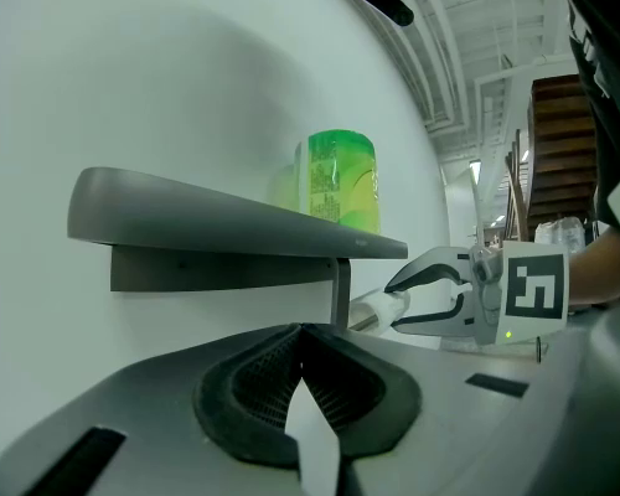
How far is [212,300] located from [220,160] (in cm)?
12.2

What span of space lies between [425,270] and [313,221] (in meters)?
0.190

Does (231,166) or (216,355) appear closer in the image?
(216,355)

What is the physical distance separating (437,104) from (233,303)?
263.0 cm

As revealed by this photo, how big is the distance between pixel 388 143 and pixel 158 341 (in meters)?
0.656

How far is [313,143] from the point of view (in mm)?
162

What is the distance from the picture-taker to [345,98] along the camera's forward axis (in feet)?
1.057

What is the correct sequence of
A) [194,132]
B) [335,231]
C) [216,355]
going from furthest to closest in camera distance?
[194,132]
[335,231]
[216,355]

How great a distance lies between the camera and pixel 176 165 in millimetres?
119

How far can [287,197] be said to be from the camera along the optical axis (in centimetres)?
20.3

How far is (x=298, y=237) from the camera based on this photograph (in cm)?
8.2

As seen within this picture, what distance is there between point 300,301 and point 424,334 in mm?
150

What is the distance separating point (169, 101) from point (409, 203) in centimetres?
70.0

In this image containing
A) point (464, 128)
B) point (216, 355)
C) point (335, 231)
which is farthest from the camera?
point (464, 128)

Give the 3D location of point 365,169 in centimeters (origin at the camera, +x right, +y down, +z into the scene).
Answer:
(5.0, -7.0, 15.6)

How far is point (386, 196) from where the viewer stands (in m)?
0.436

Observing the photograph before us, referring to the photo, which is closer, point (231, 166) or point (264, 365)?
point (264, 365)

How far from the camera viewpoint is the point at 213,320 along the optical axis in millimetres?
141

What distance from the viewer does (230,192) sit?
0.154 m

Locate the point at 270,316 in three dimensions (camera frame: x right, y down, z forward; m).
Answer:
(-0.039, 0.071, 0.184)

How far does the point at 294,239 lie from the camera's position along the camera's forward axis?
0.081m

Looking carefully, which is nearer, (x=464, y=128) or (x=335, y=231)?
(x=335, y=231)

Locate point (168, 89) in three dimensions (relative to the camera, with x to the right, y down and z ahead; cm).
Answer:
(-12.1, -13.4, 10.3)
